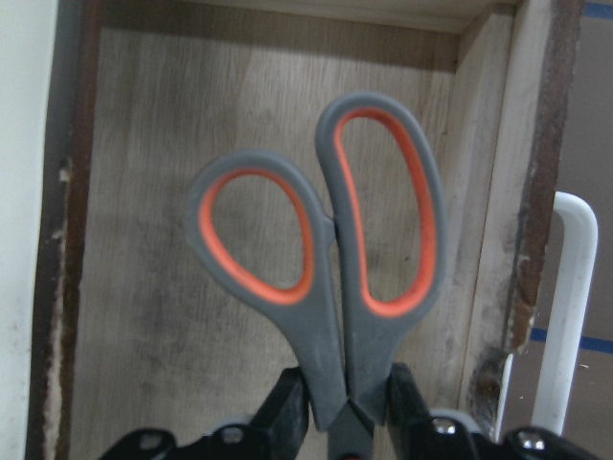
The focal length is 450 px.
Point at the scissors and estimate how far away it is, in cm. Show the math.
Location: (348, 402)
Edges: (272, 321), (444, 209)
Size in pixels = √((444 - 272)² + (321 - 209)²) = 205 px
Physical size ≈ 6.7 cm
Depth = focal length × physical size / size in pixels = 450 × 6.7 / 205 = 14.7 cm
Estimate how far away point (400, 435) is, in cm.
12.7
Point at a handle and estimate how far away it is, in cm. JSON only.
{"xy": [377, 323], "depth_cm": 14.1}
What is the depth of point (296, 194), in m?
0.14
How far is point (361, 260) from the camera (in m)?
0.14
